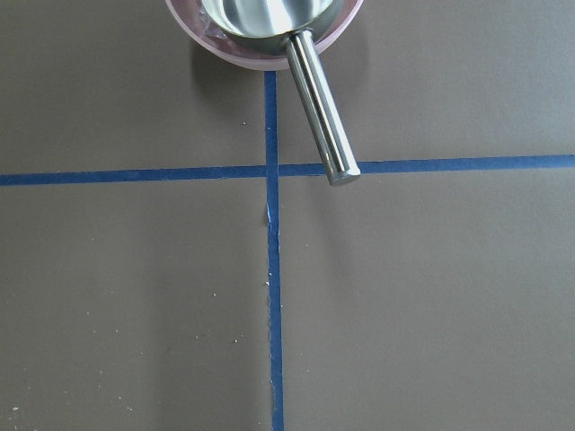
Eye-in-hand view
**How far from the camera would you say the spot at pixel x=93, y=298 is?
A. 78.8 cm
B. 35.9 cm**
B

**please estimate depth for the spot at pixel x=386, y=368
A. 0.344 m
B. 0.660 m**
A

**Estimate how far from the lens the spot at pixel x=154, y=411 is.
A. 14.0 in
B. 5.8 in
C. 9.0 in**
A

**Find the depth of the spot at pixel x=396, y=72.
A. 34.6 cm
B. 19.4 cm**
A

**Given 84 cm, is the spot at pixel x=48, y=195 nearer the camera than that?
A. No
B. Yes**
B

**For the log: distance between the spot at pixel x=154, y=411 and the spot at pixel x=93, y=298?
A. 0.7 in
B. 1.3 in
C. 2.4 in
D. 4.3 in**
D

